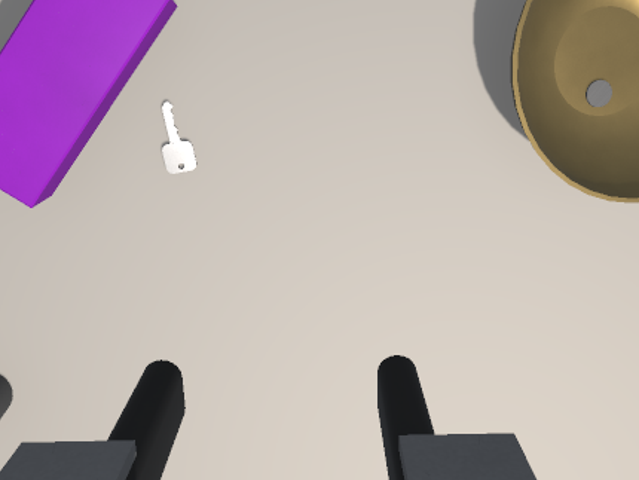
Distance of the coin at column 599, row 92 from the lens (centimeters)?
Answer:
The coin at column 599, row 92 sits about 41 cm away.
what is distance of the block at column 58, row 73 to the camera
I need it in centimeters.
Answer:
The camera is 33 cm from the block at column 58, row 73.
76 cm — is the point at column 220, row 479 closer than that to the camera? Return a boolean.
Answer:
True
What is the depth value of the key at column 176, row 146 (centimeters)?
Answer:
38 cm, roughly.
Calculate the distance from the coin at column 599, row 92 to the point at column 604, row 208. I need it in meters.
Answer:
0.08 m or so.
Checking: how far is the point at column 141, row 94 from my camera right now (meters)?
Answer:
It's roughly 0.38 m from the lens.
